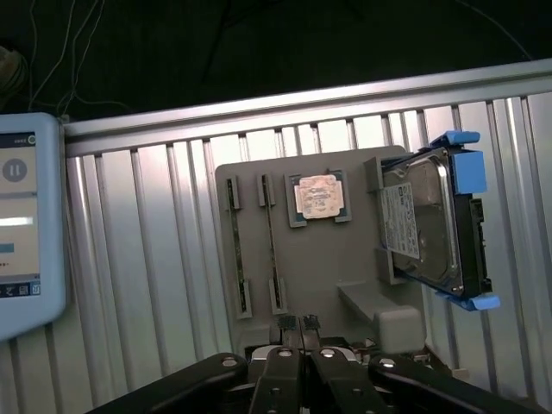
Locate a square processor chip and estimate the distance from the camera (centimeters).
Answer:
(316, 197), 35.1 centimeters

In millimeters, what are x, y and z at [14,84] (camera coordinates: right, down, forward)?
(-929, -453, 1196)

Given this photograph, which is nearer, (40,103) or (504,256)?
(504,256)

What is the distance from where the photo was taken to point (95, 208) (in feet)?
1.21

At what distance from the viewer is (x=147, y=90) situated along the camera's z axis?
3.898 feet

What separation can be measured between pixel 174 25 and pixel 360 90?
107.9cm

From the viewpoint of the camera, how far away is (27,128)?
1.105ft

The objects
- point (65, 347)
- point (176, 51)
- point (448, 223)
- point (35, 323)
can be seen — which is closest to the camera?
point (448, 223)

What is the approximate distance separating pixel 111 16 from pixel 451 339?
142.9 centimetres

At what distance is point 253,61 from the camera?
3.901ft

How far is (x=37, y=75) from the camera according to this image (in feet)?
3.98

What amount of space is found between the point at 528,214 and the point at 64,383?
544mm

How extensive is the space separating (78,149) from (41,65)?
115.2 cm

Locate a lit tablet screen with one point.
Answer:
[22,223]

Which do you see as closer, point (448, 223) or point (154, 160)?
point (448, 223)

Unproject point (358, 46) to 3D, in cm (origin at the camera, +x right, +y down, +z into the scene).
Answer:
(29.7, -58.9, 120.3)

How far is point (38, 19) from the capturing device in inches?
48.40

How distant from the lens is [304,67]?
119.2cm

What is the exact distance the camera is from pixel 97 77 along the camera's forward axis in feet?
3.94
